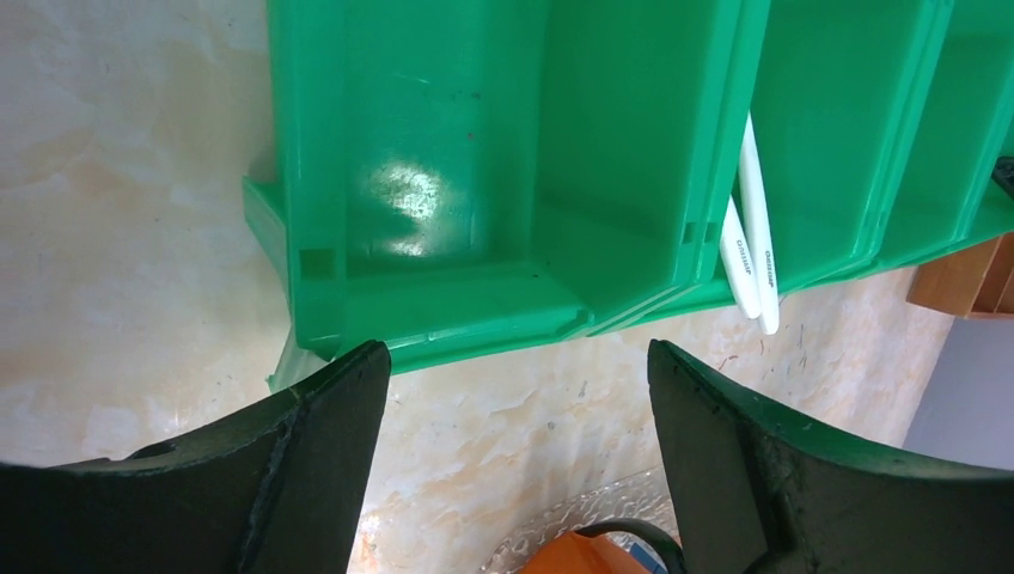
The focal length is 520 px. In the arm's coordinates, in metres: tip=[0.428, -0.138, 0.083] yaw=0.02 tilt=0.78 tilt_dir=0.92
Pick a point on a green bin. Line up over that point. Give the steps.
Green bin: at (420, 299)
Going straight down, the gripper lands at: (472, 326)
Error right in the picture ≈ -0.010 m
Error up in the picture ≈ 0.005 m
Picture right, in the arm's axes = (cos(yaw), sin(yaw)) = (cos(0.02), sin(0.02)) = (1.000, 0.020)
Picture up, in the arm's axes = (-sin(yaw), cos(yaw)) = (-0.020, 1.000)
Move = error right × picture right + error up × picture up = -0.010 × (1.000, 0.020) + 0.005 × (-0.020, 1.000) = (-0.010, 0.005) m
Goal = tip + move = (0.428, -0.138) + (-0.010, 0.005) = (0.418, -0.133) m
Distance to move = √((-0.010)² + 0.005²) = 0.011 m
Lined up before moving (within 0.02 m)? 0.011 < 0.02, so yes
